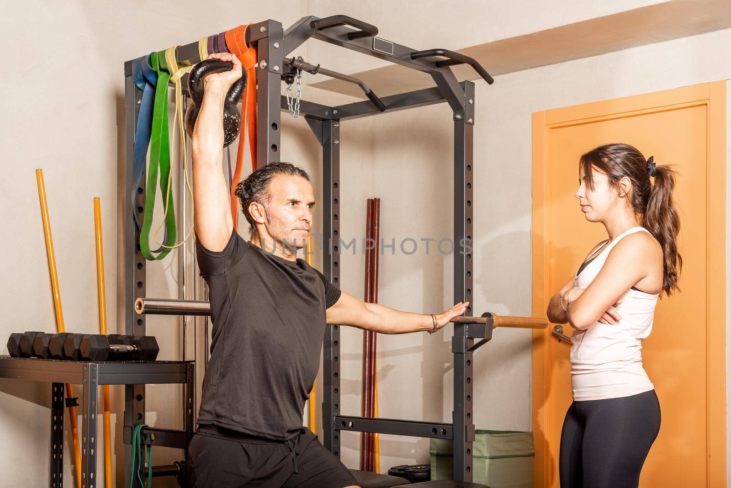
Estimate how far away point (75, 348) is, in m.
2.428
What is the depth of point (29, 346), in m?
2.578
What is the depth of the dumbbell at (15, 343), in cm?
265.6
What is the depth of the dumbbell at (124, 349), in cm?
249.8
